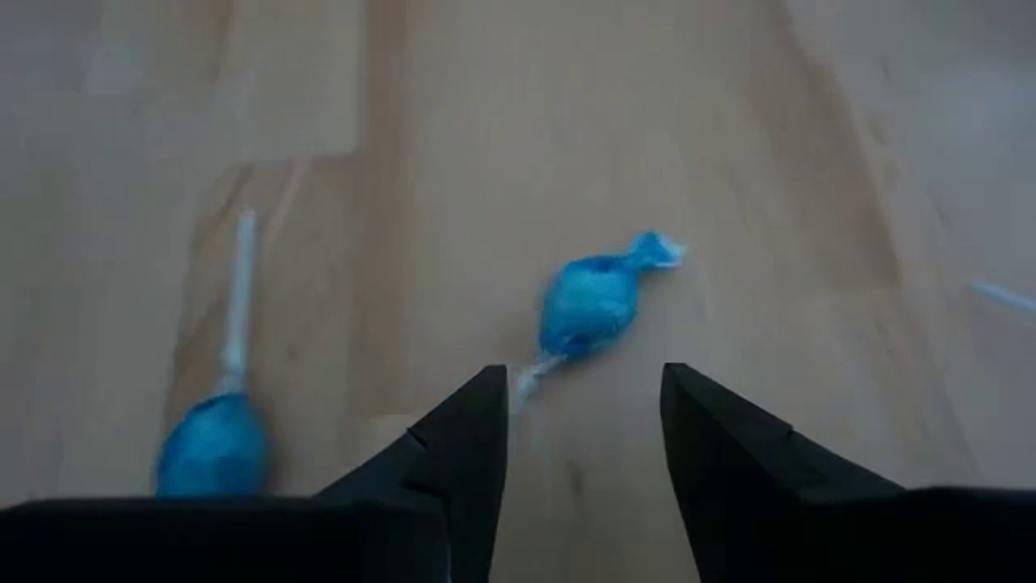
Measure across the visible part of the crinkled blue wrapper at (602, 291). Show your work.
True size ≈ 2.0 cm
Endpoints: (569, 264), (633, 318)
Size in pixels = sqrt((633 - 569)^2 + (318 - 264)^2) = 84 px
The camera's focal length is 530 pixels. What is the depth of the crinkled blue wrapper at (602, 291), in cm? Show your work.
Distance from the camera = focal length * true size / size in pixels = 530 * 2.0 / 84 = 12.6 cm
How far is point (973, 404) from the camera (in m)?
0.119
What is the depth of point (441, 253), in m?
0.141
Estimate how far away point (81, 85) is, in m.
0.172
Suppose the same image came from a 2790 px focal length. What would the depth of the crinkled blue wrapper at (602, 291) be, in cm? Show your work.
Distance from the camera = focal length * true size / size in pixels = 2790 * 2.0 / 84 = 66.4 cm
